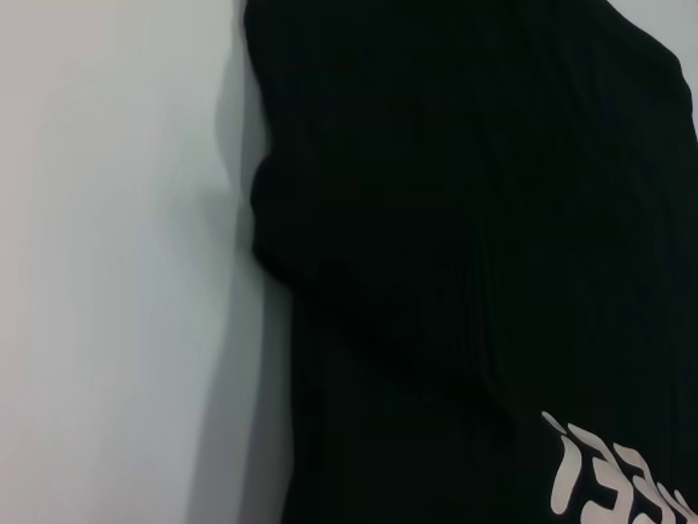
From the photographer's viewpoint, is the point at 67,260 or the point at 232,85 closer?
the point at 67,260

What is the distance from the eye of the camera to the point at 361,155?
1.075 ft

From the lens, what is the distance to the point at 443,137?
38.7 centimetres

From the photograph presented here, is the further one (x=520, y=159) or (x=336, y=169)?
(x=520, y=159)

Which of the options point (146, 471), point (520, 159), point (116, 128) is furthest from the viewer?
point (520, 159)

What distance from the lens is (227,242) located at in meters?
0.256

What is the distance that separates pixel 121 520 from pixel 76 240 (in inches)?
2.89

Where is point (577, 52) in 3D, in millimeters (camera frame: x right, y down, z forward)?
(160, -147, 576)

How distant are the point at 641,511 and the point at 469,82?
0.748ft

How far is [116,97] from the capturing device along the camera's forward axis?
247 mm

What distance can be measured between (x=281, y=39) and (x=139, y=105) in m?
0.085

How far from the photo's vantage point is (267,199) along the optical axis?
26.8cm

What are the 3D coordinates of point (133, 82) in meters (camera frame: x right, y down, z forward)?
(-0.067, -0.056, 0.256)

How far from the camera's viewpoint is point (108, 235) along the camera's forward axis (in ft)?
0.732

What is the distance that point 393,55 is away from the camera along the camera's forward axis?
1.257 feet

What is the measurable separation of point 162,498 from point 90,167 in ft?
0.306

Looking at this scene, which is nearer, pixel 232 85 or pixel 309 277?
pixel 309 277

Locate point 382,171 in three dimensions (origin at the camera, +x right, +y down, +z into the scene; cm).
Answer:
(1.4, -3.7, 33.5)

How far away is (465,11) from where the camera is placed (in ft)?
1.524

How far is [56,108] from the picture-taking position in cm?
22.9

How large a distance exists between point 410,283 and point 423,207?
109mm

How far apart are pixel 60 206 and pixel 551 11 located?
444 mm

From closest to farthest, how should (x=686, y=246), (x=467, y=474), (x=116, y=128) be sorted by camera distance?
1. (x=116, y=128)
2. (x=467, y=474)
3. (x=686, y=246)
